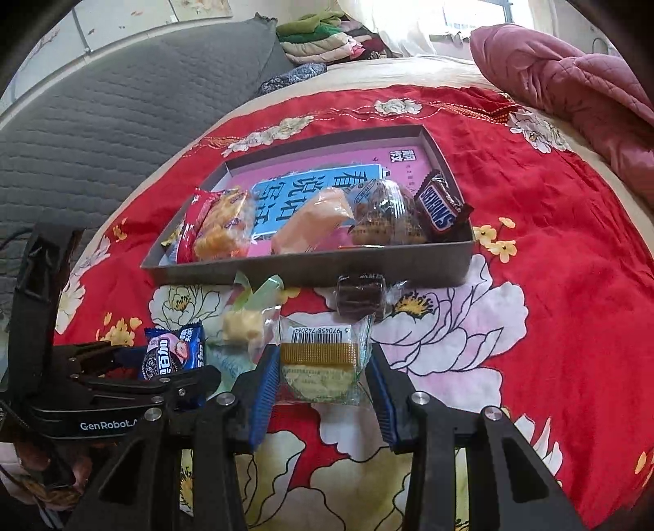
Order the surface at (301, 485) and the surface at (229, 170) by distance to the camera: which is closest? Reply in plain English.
The surface at (301, 485) is closer to the camera.
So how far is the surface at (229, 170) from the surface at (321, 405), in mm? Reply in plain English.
Around 369 millimetres.
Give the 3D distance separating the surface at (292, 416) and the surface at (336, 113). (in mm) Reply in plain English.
Roughly 495 millimetres.
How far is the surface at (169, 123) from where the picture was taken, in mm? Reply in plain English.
About 629 millimetres.
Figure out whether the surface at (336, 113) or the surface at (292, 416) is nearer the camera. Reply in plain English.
The closer one is the surface at (292, 416).
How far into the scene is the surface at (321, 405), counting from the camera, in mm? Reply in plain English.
About 128 millimetres from the camera.
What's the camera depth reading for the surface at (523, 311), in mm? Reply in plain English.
116 millimetres or so.
